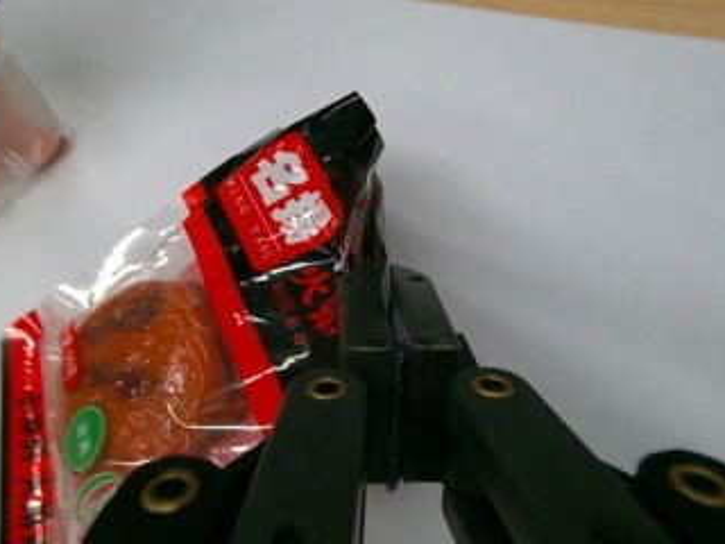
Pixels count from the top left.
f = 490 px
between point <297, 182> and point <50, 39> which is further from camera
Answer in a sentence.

Point <50, 39> sits farther back.

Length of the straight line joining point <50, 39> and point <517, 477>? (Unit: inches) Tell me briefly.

roughly 15.8 in

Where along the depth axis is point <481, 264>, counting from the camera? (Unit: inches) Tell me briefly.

Roughly 6.2 in.

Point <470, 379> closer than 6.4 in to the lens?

Yep

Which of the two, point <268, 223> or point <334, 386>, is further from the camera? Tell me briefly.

Looks like point <268, 223>.

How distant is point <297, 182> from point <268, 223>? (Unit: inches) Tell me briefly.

Looks like 0.5 in.

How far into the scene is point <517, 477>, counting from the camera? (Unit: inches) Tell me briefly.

Around 2.2 in.

